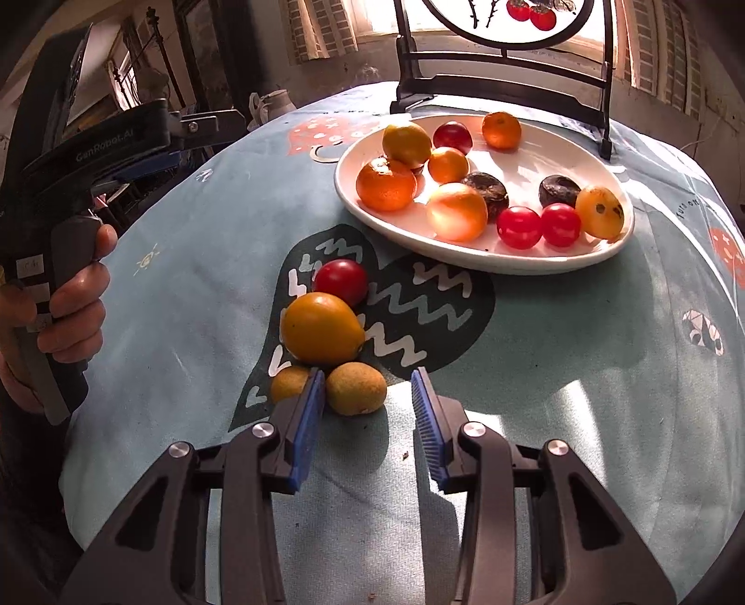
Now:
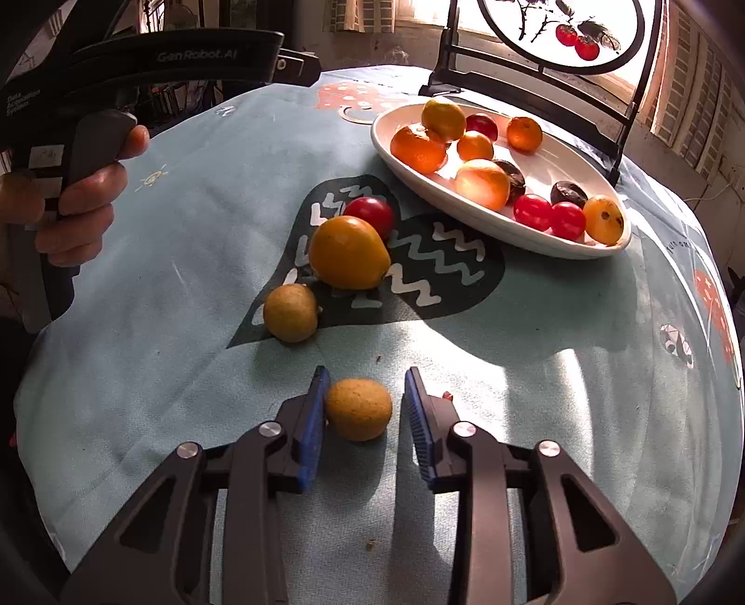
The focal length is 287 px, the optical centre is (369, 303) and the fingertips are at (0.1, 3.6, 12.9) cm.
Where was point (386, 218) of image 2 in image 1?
[358, 277]
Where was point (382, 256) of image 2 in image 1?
[354, 328]
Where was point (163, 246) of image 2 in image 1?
[164, 335]
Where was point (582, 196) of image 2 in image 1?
[572, 188]
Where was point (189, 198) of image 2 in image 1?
[180, 280]
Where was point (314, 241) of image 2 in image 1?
[287, 322]
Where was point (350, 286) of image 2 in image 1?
[329, 362]
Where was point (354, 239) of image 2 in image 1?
[323, 316]
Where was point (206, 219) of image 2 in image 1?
[196, 303]
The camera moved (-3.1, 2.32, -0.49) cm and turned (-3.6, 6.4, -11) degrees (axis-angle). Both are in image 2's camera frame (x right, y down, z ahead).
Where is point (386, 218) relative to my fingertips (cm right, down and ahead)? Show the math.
Same point in image 1: (358, 277)
Lens distortion: small
With the camera's turn undone = (358, 277) rotated by (3.6, -6.4, 11) degrees = (333, 254)
Disparity in x = 333 − 386 = -53 px
Pixels from centre = 333 − 369 = -36 px
Depth = (focal length × move right − pixels from centre × move ahead) / disparity = (287 × (-3.1) − (-36) × (-0.49)) / (-53) = (-889.7 − 17.64) / (-53) = -907.34 / (-53) = 17.1 cm
Right of the camera ≈ 1.1 cm
Down from the camera ≈ -5.3 cm
Offset = (right, down, depth) − fingertips = (1.1, -5.3, 17.1) − (0.1, 3.6, 12.9) = (1.0, -8.9, 4.2) cm
Would closing now pinch that exact spot? no
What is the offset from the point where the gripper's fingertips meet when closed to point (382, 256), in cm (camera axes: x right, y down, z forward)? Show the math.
Same point in image 1: (354, 328)
Lens distortion: small
With the camera's turn undone = (354, 328) rotated by (3.6, -6.4, 11) degrees = (319, 304)
Disparity in x = 319 − 382 = -63 px
Pixels from centre = 319 − 369 = -50 px
Depth = (focal length × move right − pixels from centre × move ahead) / disparity = (287 × (-3.1) − (-50) × (-0.49)) / (-63) = (-889.7 − 24.5) / (-63) = -914.2 / (-63) = 14.5 cm
Right of the camera = (x − centre x) × depth / focal length = (382 − 369) × 14.5 / 287 = 0.7 cm
Down from the camera = (y − centre y) × depth / focal length = (256 − 303) × 14.5 / 287 = -2.4 cm
Offset = (right, down, depth) − fingertips = (0.7, -2.4, 14.5) − (0.1, 3.6, 12.9) = (0.6, -6.0, 1.6) cm
Would closing now pinch that exact spot? no
